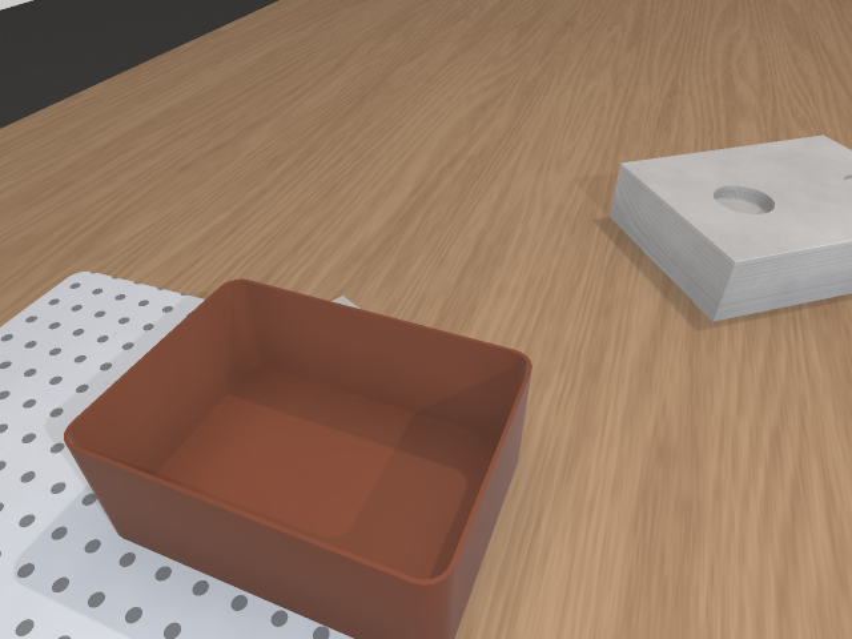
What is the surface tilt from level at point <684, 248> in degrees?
90

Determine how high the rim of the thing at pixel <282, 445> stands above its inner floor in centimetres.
6

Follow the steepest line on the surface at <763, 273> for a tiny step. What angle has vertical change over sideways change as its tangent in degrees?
90

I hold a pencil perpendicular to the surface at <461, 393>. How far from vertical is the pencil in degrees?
90

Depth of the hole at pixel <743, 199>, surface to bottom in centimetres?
1

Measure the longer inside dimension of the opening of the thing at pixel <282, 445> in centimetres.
17

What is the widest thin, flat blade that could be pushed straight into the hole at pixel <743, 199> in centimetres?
4

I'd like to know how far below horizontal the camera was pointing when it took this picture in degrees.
40

